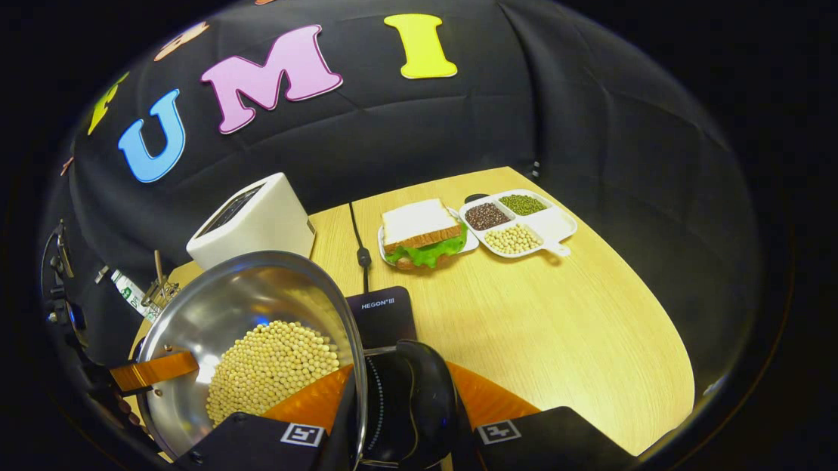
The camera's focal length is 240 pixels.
Prompt: how wide would u say the sandwich seen at column 424, row 234 is
Reply in plain English.
Response: Just about 11 centimetres.

Prompt: Say the depth of the sandwich seen at column 424, row 234. Reply in plain English.
Response: It's about 29 centimetres away.

